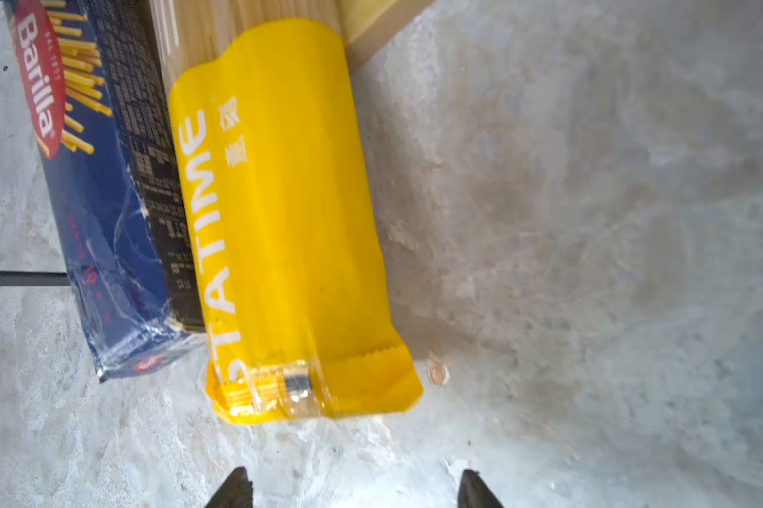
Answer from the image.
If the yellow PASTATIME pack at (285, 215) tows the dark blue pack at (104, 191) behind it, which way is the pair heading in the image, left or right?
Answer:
Right
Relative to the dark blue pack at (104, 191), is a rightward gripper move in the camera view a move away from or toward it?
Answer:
Away from
